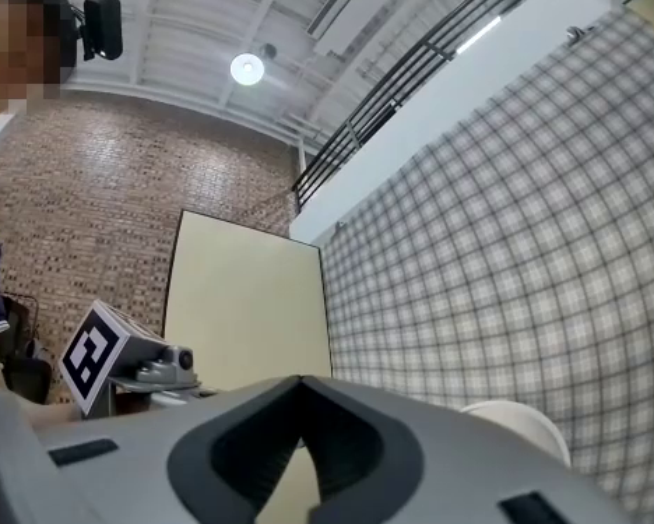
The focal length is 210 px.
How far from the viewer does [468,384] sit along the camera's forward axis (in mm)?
514

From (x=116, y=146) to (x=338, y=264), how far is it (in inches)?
153.53

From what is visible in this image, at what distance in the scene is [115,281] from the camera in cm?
162.0

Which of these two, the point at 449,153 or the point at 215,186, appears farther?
the point at 215,186

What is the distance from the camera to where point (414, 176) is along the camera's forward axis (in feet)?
2.66

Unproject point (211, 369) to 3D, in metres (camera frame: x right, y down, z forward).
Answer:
(-0.475, 0.452, 0.736)

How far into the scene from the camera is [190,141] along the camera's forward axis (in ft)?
9.77

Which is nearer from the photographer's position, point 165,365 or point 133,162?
point 165,365

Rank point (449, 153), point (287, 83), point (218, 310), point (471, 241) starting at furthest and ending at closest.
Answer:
1. point (287, 83)
2. point (218, 310)
3. point (449, 153)
4. point (471, 241)

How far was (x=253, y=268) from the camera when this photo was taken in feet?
3.46

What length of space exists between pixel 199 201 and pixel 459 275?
3117mm

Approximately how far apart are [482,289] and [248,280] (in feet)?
3.17

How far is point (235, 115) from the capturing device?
3.78 m

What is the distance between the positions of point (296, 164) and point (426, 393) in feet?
14.73

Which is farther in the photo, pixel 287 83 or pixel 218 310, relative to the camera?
pixel 287 83

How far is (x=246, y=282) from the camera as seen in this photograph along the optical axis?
998mm

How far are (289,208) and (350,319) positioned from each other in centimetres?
283.2

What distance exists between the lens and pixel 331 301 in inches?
48.82

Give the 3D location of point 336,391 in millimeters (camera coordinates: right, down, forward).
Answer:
(5, 56, 82)

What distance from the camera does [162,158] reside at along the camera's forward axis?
8.362 feet

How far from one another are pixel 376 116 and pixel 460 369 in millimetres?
2528

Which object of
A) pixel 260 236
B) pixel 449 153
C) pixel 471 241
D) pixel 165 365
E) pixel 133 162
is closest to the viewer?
pixel 165 365

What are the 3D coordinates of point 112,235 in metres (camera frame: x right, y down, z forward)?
(-2.509, -0.370, 1.755)
